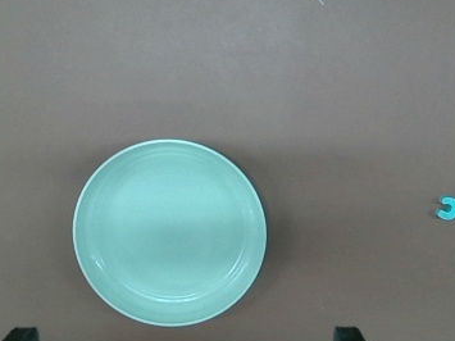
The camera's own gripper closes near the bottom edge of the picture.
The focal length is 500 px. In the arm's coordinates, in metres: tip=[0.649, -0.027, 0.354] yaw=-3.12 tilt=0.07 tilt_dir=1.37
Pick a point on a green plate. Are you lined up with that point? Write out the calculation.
Green plate: at (168, 222)
Where the gripper would land: (214, 158)
Error right in the image: about -0.051 m
Error up in the image: about -0.070 m
Image right, in the arm's axes = (cos(yaw), sin(yaw)) = (cos(-3.12), sin(-3.12)) = (-1.000, -0.022)
Image up, in the arm's axes = (-sin(yaw), cos(yaw)) = (0.022, -1.000)
Move = error right * image right + error up * image up = -0.051 * (-1.000, -0.022) + (-0.070) * (0.022, -1.000) = (0.049, 0.071) m
Target = tip + move = (0.649, -0.027) + (0.049, 0.071) = (0.698, 0.044) m
Distance to move = sqrt(0.049^2 + 0.071^2) = 0.086 m
Lined up (within 0.02 m)? 0.086 >= 0.02, so no
